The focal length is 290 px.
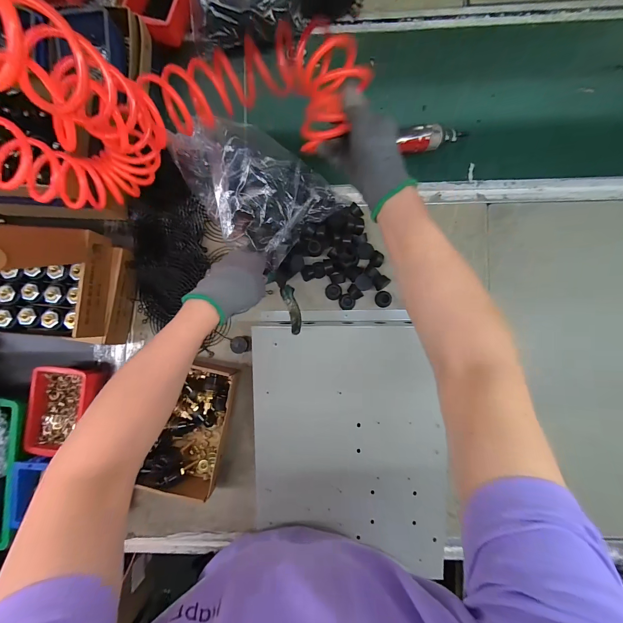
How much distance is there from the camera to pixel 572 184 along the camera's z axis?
0.525 meters

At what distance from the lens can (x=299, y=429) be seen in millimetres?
491

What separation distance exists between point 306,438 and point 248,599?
26.6 centimetres

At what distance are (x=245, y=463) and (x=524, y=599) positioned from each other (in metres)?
0.461

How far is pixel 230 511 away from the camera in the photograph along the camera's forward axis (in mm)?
540

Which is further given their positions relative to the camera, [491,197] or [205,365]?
[491,197]

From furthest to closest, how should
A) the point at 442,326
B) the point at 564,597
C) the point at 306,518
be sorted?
1. the point at 306,518
2. the point at 442,326
3. the point at 564,597

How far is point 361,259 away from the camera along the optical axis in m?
0.542

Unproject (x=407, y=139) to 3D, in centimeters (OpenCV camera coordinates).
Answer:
(15.9, -28.4, 47.4)

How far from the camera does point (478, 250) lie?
53.3cm

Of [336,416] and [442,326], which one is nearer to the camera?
[442,326]

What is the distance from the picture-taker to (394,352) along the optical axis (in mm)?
478

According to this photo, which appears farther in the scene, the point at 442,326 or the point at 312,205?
the point at 312,205

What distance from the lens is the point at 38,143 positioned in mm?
347

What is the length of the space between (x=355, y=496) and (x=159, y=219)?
59.2cm

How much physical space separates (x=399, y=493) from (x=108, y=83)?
676mm

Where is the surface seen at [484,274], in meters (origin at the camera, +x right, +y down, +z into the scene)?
(0.320, -0.069, 0.531)

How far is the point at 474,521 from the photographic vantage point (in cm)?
20.0

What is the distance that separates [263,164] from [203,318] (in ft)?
0.963

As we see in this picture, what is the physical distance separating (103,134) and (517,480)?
0.553 m

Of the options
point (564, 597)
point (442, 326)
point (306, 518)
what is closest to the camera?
point (564, 597)

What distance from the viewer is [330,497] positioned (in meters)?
0.500

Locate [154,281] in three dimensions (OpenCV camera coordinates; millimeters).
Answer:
(-283, -55, 520)
